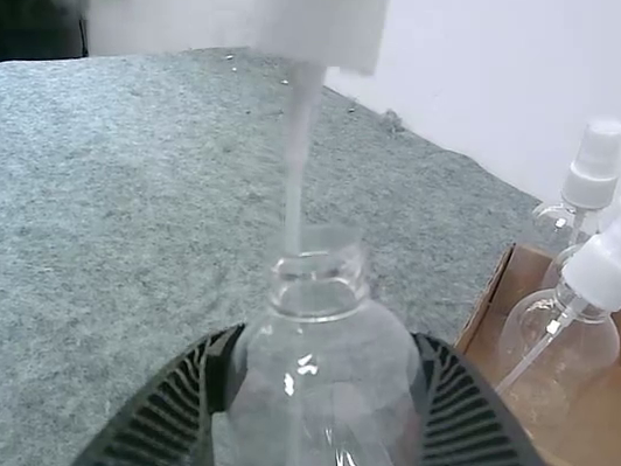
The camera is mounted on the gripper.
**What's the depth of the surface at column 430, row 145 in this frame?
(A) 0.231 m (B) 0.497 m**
B

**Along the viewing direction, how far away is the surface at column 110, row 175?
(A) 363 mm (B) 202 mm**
A

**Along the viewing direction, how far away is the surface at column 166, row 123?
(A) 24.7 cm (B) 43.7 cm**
B

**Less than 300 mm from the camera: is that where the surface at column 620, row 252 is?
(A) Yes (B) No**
A

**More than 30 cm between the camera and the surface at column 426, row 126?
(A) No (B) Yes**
B

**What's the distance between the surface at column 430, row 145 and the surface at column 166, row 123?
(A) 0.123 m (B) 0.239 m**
B

